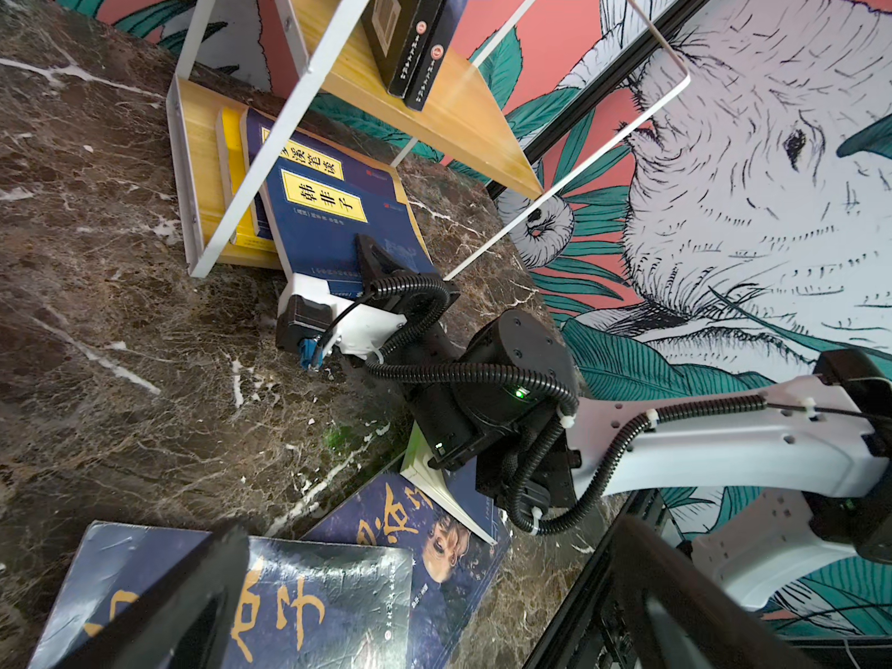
**How does the arm need to move the fingertips, in the gripper frame, to reach the dark book at (x=321, y=611), in cm?**
left: 6.9cm; down: 18.8cm; forward: 8.4cm

**Quick one: is the navy book at (x=388, y=514) leftward of the tool tip? True or false?**
true

**If I want the fingers aimed exactly at the yellow label at (x=306, y=191), how do I shift them without going forward, in cm?**
left: 11.4cm; up: 3.0cm

**How far in front of the end effector tip, along its axis, is the navy book at (x=388, y=514), in cm?**
16.5cm

**Question for the scene: gripper goes 10cm ahead in its facing direction — is the yellow label at (x=306, y=191) still beyond it? True or false?**
true

